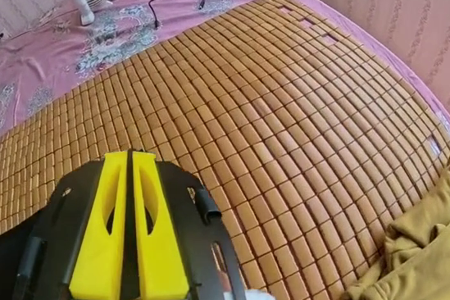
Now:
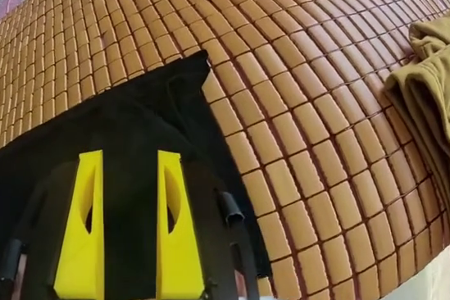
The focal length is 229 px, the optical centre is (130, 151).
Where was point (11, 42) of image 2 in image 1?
[21, 171]
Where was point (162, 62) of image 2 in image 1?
hidden
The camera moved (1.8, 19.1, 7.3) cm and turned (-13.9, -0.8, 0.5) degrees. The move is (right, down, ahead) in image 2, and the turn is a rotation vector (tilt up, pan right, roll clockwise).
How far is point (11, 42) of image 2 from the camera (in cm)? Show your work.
Match in image 1: (21, 171)
Lens distortion: too large to triangulate
Estimated depth ≈ 49.1 cm
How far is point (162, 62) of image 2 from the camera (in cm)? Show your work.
Match in image 1: hidden, so can't triangulate
Estimated depth ≈ 26.4 cm
